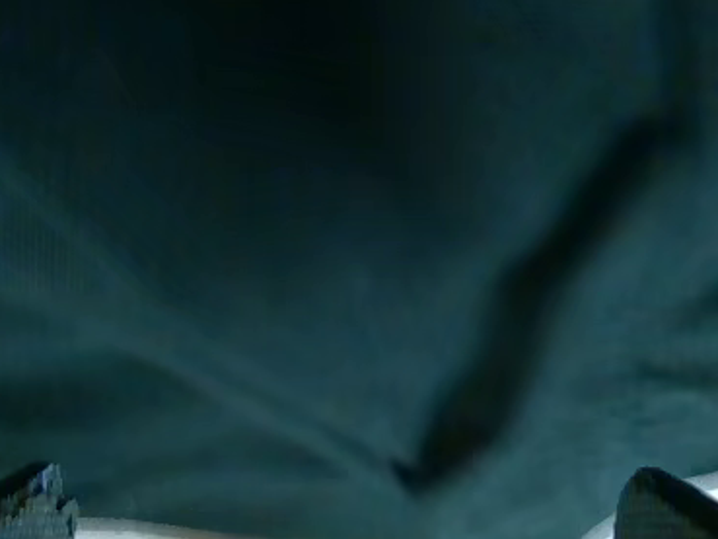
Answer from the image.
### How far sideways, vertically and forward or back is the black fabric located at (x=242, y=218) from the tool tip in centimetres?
1.9 to the left, 3.1 up, 3.8 forward

